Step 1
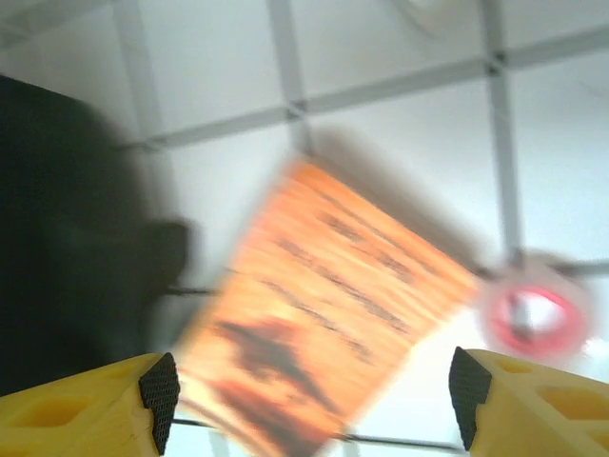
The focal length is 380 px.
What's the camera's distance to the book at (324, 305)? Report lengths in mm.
197
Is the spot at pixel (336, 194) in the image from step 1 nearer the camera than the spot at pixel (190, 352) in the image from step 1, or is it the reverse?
spot at pixel (336, 194) in the image from step 1
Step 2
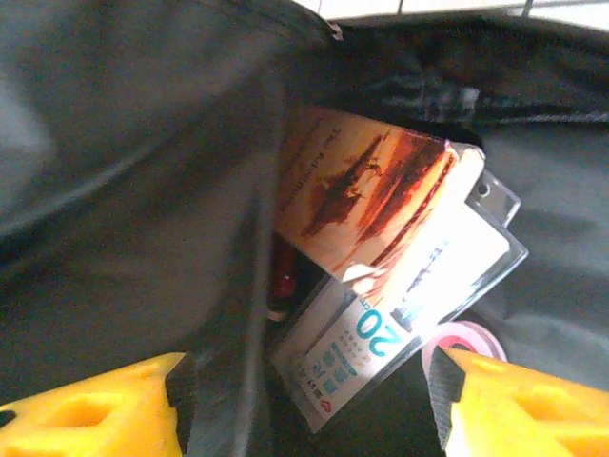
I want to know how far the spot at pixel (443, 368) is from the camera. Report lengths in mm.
84
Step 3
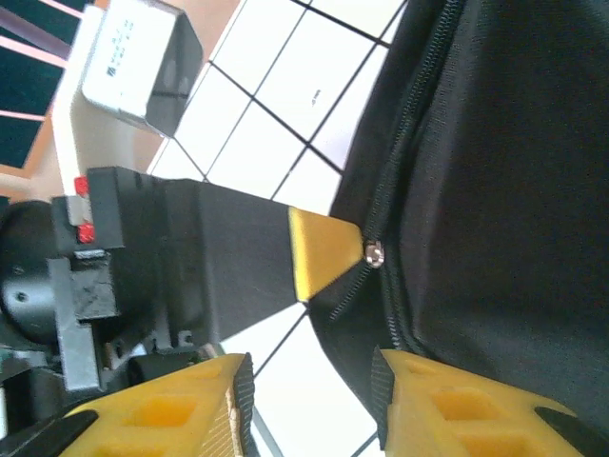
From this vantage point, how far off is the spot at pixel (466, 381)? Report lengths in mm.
72
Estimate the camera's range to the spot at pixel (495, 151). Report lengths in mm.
178
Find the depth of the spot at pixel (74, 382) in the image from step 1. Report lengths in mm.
74
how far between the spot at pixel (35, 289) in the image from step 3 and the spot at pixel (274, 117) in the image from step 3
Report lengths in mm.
274
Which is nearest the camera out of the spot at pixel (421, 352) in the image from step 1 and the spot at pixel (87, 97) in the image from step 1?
spot at pixel (421, 352) in the image from step 1
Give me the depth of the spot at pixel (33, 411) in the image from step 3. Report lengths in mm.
250
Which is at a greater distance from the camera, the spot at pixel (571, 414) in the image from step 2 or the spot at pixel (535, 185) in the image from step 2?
spot at pixel (535, 185) in the image from step 2
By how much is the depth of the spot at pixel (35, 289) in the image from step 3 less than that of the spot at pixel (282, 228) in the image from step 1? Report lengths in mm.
64
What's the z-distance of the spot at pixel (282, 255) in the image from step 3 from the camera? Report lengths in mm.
135
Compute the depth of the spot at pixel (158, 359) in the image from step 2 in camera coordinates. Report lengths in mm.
85
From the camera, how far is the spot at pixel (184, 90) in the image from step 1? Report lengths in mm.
226
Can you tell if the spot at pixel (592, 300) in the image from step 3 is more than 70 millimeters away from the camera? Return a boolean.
true
